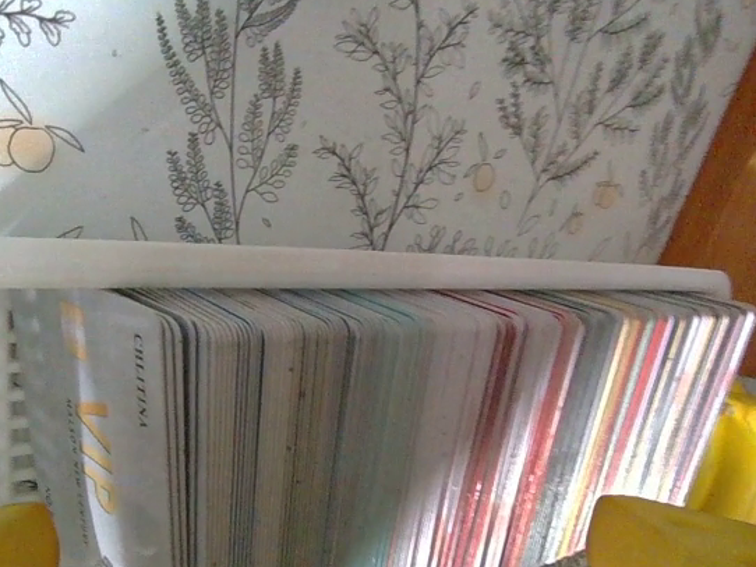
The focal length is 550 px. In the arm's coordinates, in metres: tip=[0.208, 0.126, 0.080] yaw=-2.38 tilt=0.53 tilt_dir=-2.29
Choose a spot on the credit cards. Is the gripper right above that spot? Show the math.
Credit cards: pixel (424, 459)
Going straight down, the gripper lands at: (287, 482)
Error right in the picture ≈ 0.033 m
Error up in the picture ≈ -0.007 m, ignoring height (the point only appears above the landing spot because of the viewpoint)
Picture right, in the arm's axes = (cos(yaw), sin(yaw)) = (cos(-2.38), sin(-2.38)) = (-0.724, -0.690)
Picture up, in the arm's axes = (-sin(yaw), cos(yaw)) = (0.690, -0.724)
Move = error right * picture right + error up * picture up = 0.033 * (-0.724, -0.690) + (-0.007) * (0.690, -0.724) = (-0.029, -0.018) m
Goal = tip + move = (0.208, 0.126) + (-0.029, -0.018) = (0.179, 0.108) m
Distance to move = sqrt((-0.029)^2 + (-0.018)^2) = 0.034 m
Lined up (within 0.02 m)? 0.034 >= 0.02, so no
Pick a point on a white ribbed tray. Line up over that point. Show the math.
White ribbed tray: pixel (286, 262)
Going straight down, the gripper lands at: (287, 482)
Error right in the picture ≈ 0.009 m
Error up in the picture ≈ 0.038 m
Picture right, in the arm's axes = (cos(yaw), sin(yaw)) = (cos(-2.38), sin(-2.38)) = (-0.724, -0.690)
Picture up, in the arm's axes = (-sin(yaw), cos(yaw)) = (0.690, -0.724)
Move = error right * picture right + error up * picture up = 0.009 * (-0.724, -0.690) + 0.038 * (0.690, -0.724) = (0.020, -0.034) m
Goal = tip + move = (0.208, 0.126) + (0.020, -0.034) = (0.228, 0.092) m
Distance to move = sqrt(0.020^2 + (-0.034)^2) = 0.039 m
Lined up before moving (within 0.02 m)? 0.039 >= 0.02, so no
